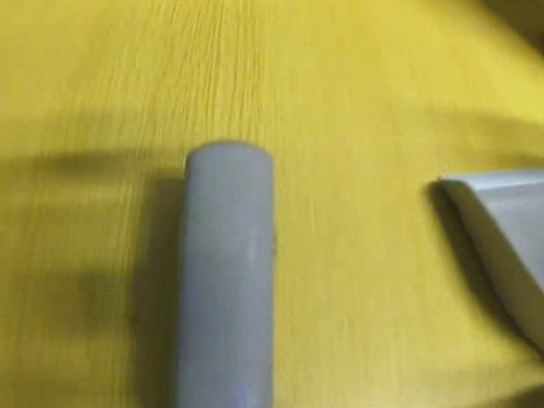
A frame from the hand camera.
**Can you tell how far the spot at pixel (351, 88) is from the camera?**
It's roughly 10.4 inches from the lens.

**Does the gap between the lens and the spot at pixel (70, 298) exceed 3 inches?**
yes

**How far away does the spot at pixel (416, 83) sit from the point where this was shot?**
Depth: 10.8 inches.

